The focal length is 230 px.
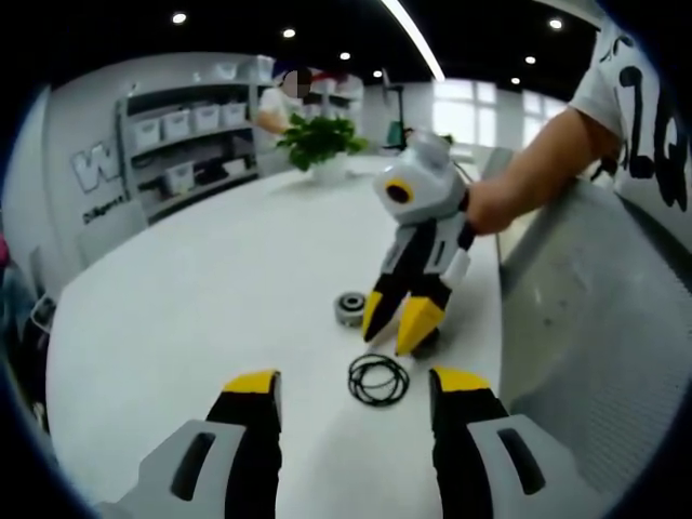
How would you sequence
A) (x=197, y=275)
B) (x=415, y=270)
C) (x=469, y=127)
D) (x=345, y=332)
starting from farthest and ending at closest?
(x=469, y=127), (x=197, y=275), (x=345, y=332), (x=415, y=270)

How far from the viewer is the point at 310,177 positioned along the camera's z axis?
106.6cm

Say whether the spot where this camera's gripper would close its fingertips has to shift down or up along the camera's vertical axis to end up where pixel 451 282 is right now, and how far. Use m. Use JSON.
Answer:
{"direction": "up", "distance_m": 0.045}

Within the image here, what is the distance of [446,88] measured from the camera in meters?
3.49

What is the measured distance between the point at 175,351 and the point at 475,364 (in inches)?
13.14

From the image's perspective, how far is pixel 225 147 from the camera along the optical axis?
2.20 m

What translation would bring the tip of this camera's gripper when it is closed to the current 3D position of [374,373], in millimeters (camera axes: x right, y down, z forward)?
(17, 39, 77)

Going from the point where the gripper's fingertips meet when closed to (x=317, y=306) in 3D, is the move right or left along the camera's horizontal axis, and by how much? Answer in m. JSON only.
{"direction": "left", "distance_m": 0.045}

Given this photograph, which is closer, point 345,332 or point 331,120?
point 345,332

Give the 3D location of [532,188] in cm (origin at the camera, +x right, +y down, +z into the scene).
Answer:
(20.6, -8.8, 19.1)

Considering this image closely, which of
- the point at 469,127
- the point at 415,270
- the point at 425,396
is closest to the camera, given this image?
the point at 425,396

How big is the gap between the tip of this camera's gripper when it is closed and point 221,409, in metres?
0.07

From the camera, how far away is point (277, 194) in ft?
2.68

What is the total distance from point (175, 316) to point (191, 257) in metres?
0.20

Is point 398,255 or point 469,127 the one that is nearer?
point 398,255

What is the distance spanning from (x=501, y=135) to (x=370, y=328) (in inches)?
203.93

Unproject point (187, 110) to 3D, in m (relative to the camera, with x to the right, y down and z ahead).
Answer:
(-1.484, -1.405, 1.319)

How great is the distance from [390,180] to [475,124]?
5.09 meters

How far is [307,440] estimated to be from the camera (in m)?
0.14

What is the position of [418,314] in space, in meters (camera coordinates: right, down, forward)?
(0.053, 0.038, 0.174)

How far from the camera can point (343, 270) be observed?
34.1 cm

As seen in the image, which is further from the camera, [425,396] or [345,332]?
[345,332]

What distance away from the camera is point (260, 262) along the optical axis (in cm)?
37.8

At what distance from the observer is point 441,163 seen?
0.18 metres

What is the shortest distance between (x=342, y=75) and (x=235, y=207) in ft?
13.29

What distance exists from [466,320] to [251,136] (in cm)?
311.2

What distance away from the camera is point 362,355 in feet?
0.69
